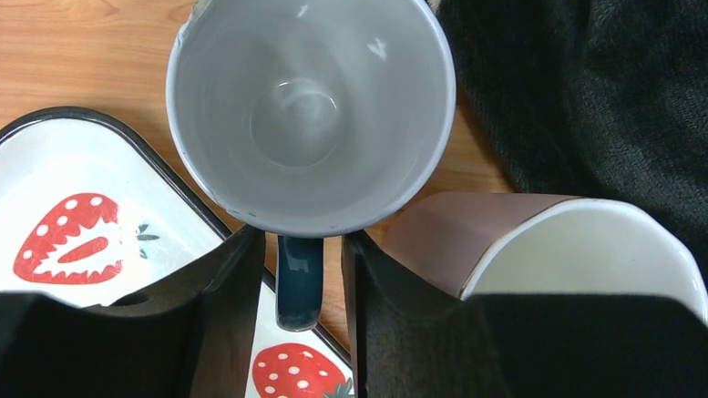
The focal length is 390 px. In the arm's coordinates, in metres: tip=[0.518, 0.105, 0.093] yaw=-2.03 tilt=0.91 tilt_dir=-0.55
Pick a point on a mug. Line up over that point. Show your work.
Mug: pixel (312, 78)
Going straight down, the gripper lands at: (302, 228)
Error right in the image ≈ 0.003 m
Error up in the image ≈ 0.057 m
Image right, in the arm's axes = (cos(yaw), sin(yaw)) = (cos(-2.03), sin(-2.03)) = (-0.443, -0.896)
Image up, in the arm's axes = (-sin(yaw), cos(yaw)) = (0.896, -0.443)
Move = error right × image right + error up × image up = 0.003 × (-0.443, -0.896) + 0.057 × (0.896, -0.443) = (0.050, -0.028) m
Goal = tip + move = (0.518, 0.105) + (0.050, -0.028) = (0.568, 0.077) m
Distance to move = √(0.050² + (-0.028)²) = 0.057 m
Lined up already (within 0.02 m)? 0.057 ≥ 0.02, so no
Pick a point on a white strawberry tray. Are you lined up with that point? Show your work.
White strawberry tray: pixel (65, 175)
Going straight down, the gripper lands at: (302, 228)
Error right in the image ≈ -0.114 m
Error up in the image ≈ 0.022 m
Image right, in the arm's axes = (cos(yaw), sin(yaw)) = (cos(-2.03), sin(-2.03)) = (-0.443, -0.896)
Image up, in the arm's axes = (-sin(yaw), cos(yaw)) = (0.896, -0.443)
Move = error right × image right + error up × image up = -0.114 × (-0.443, -0.896) + 0.022 × (0.896, -0.443) = (0.070, 0.092) m
Goal = tip + move = (0.518, 0.105) + (0.070, 0.092) = (0.588, 0.197) m
Distance to move = √(0.070² + 0.092²) = 0.116 m
Lined up (within 0.02 m)? 0.116 ≥ 0.02, so no
